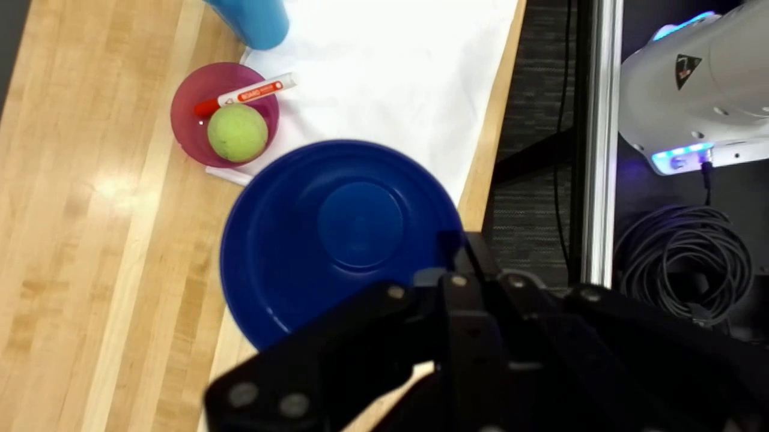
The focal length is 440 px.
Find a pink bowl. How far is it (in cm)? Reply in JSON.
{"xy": [217, 78], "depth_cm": 50.4}
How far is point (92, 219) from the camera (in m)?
0.532
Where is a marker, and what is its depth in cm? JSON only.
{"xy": [268, 87], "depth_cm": 47.2}
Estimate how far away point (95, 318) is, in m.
0.526
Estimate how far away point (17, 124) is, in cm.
53.4
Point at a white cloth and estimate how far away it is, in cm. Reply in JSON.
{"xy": [391, 59], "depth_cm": 54.8}
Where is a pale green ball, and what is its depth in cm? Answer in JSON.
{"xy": [236, 123], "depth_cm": 47.3}
